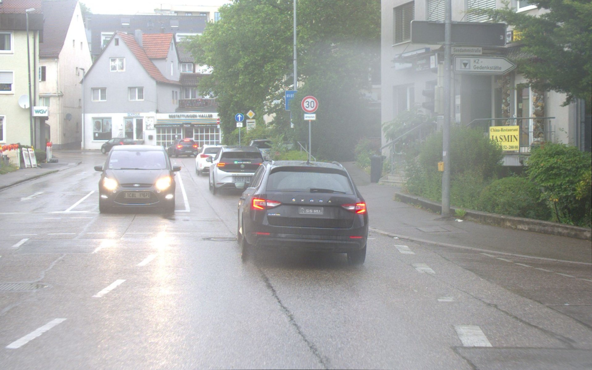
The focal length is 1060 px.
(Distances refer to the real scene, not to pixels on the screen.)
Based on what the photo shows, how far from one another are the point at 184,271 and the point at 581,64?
37.8 ft

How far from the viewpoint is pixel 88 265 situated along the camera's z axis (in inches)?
555

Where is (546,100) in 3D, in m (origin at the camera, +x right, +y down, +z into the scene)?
(7.17, -2.26, 29.98)

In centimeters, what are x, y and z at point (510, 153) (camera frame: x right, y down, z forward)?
(624, -80, 3046)

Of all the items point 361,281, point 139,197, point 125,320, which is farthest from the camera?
point 139,197

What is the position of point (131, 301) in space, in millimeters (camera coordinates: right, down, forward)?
(-1714, 1254, 11140)

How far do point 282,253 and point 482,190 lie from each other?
1037 centimetres

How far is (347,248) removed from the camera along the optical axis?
14.0 m

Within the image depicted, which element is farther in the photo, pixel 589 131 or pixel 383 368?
pixel 589 131

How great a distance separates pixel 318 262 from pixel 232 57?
38.6m

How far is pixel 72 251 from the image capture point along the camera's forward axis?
627 inches

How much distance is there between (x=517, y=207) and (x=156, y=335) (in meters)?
14.4

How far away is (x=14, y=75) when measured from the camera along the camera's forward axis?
72.0 metres

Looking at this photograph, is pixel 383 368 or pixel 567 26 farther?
pixel 567 26

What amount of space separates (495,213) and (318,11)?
31013 mm

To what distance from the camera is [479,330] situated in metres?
9.88

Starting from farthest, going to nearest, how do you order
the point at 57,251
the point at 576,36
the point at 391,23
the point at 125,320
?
the point at 391,23, the point at 576,36, the point at 57,251, the point at 125,320

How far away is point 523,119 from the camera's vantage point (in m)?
32.2

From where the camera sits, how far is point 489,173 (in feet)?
89.0

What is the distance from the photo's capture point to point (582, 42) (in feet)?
70.2

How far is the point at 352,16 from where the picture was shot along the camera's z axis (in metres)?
55.1

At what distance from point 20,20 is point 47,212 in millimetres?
49778

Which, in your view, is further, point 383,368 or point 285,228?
point 285,228
